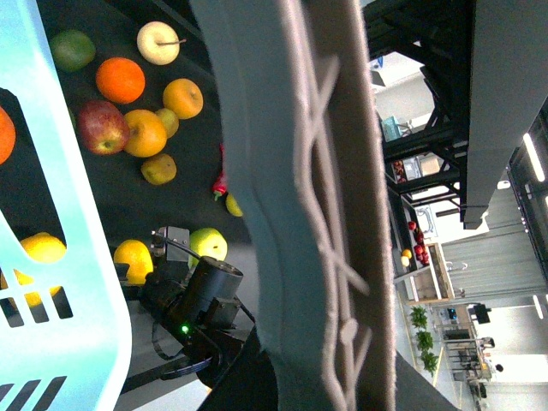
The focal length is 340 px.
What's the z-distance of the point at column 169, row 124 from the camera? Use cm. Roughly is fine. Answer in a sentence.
Seen from the camera, the point at column 169, row 124 lies at a depth of 66 centimeters.
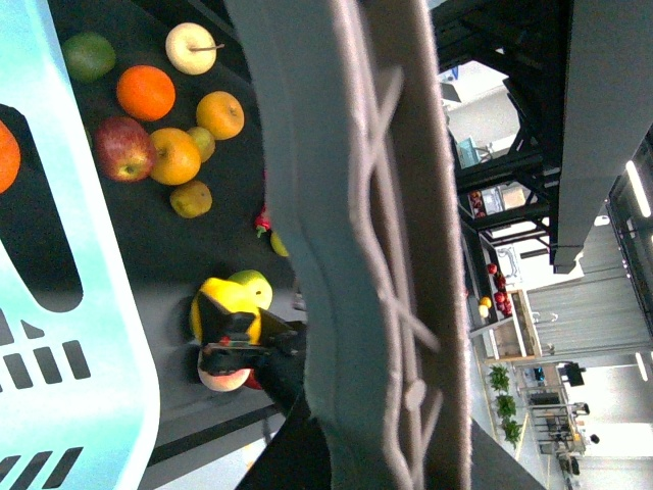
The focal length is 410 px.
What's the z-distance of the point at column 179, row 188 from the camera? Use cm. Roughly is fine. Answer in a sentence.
Seen from the camera, the point at column 179, row 188 lies at a depth of 61 centimeters.
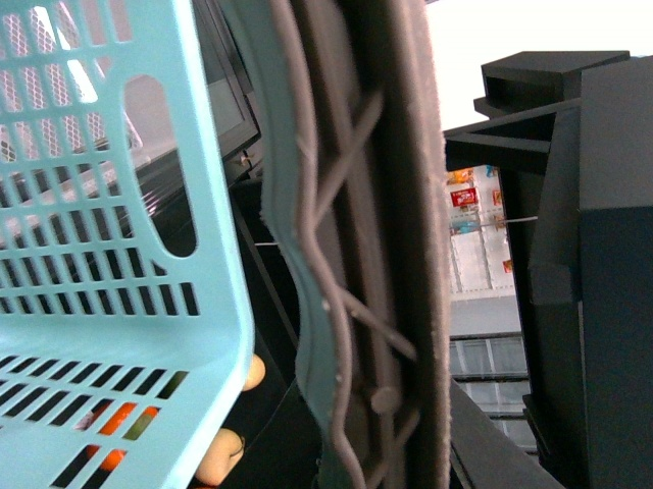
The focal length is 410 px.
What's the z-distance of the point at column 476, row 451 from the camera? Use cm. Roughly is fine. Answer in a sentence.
Seen from the camera, the point at column 476, row 451 lies at a depth of 7 centimeters.
